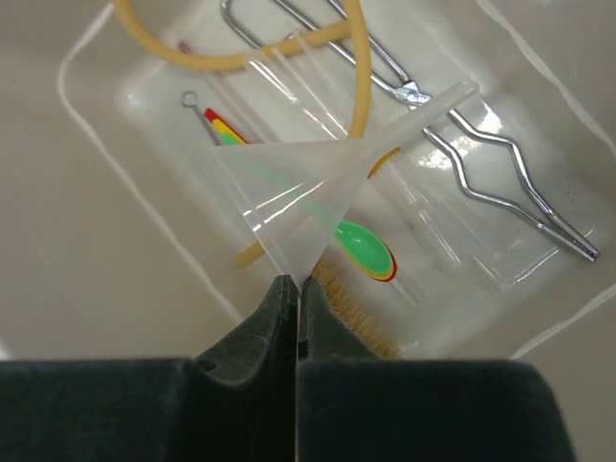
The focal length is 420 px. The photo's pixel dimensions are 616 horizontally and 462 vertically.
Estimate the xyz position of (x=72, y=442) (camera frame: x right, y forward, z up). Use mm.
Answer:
(-17, 30, -15)

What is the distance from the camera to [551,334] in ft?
0.609

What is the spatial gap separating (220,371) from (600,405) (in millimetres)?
130

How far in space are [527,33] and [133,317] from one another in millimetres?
196

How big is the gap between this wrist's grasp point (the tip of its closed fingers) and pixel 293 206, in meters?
0.056

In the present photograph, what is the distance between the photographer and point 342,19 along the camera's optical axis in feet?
0.747

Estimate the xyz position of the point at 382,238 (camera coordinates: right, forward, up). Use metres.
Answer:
(0.042, 0.234, -0.004)

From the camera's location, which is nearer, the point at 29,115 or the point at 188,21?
the point at 29,115

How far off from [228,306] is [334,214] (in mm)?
73

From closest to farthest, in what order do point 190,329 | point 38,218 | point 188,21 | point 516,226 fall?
point 38,218 → point 190,329 → point 516,226 → point 188,21

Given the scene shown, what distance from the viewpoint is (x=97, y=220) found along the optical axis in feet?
0.605

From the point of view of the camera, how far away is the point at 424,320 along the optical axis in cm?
23.3

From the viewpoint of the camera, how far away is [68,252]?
16.1cm

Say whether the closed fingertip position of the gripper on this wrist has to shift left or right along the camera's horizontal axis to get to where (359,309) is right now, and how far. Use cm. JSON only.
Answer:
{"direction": "right", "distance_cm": 3.2}

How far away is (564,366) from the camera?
160 millimetres

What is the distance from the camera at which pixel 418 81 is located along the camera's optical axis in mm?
220

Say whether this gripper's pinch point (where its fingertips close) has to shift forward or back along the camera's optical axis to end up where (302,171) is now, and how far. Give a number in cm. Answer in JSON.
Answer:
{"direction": "forward", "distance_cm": 4.4}

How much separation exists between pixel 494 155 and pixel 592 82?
0.066 m

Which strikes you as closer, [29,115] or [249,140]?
[29,115]

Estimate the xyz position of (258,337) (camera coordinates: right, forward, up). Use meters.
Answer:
(-0.011, 0.091, -0.023)

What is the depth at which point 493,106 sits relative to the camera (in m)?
0.211

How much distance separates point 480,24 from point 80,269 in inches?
7.90

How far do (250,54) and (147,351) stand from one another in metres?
0.169

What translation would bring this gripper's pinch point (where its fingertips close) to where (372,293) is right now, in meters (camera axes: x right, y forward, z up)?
(0.039, 0.089, -0.016)

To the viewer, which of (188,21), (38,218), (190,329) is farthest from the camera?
(188,21)

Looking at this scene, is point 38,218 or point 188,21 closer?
point 38,218

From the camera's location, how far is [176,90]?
0.836ft
